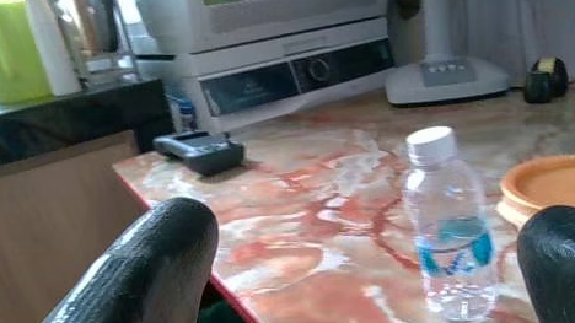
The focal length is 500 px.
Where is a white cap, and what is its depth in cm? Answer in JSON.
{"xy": [431, 145], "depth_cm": 30.6}
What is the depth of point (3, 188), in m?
0.954
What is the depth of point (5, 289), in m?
1.009
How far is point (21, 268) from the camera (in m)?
1.014
